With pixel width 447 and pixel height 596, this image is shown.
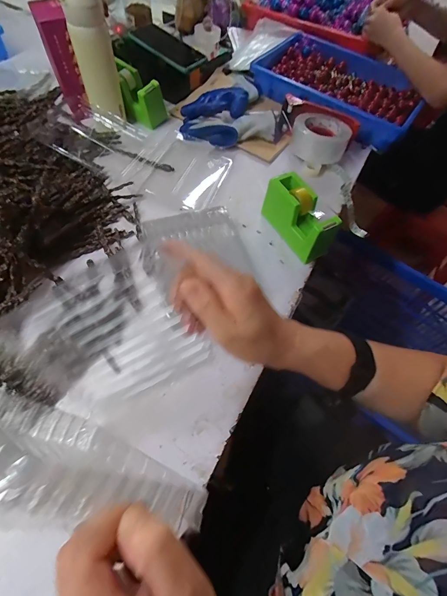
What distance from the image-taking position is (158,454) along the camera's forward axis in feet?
1.169

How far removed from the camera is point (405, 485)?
0.237 metres

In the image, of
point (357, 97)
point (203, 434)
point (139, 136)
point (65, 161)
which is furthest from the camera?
point (357, 97)

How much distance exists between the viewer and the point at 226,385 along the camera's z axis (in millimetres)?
404

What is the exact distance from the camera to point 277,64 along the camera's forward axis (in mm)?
745

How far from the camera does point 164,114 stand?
0.642 m

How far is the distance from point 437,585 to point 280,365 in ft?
0.567

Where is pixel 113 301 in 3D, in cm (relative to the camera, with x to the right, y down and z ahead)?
(-15.4, 0.5, 43.6)

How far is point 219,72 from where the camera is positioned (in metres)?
0.743

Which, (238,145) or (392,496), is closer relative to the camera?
(392,496)

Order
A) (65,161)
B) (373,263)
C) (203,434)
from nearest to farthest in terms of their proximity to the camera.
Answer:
(203,434) → (65,161) → (373,263)

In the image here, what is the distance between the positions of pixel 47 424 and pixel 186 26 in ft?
3.099

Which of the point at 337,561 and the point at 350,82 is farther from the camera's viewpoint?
the point at 350,82

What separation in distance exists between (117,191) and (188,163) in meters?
0.151

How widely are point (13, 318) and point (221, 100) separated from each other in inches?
21.77

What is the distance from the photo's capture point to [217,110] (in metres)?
0.621

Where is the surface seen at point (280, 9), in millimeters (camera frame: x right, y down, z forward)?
(140, -716, 776)

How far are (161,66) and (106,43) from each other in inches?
5.50

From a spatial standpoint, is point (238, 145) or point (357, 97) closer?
point (238, 145)

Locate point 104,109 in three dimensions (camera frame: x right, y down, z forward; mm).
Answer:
(-228, -361, 598)

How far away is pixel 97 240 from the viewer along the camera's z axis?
501mm

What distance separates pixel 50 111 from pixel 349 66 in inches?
27.26

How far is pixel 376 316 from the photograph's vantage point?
3.700 ft
